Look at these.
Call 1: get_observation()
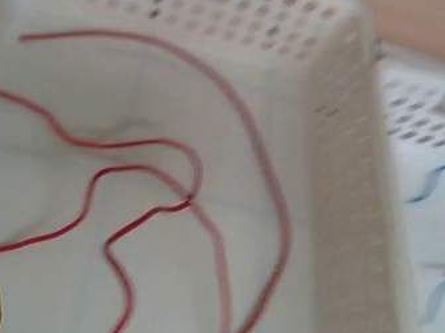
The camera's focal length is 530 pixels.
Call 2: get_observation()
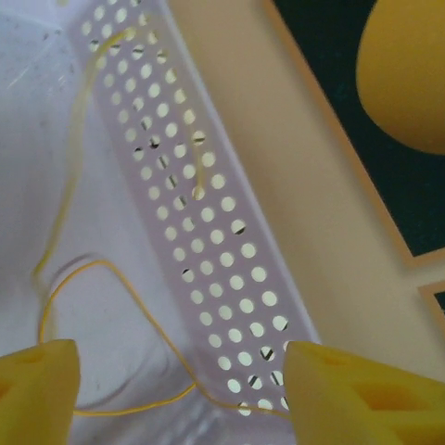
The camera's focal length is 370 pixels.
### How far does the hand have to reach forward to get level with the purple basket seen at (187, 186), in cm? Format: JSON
{"answer_cm": 15.1}

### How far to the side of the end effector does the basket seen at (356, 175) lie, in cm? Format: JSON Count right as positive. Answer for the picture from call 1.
{"right_cm": 7.9}

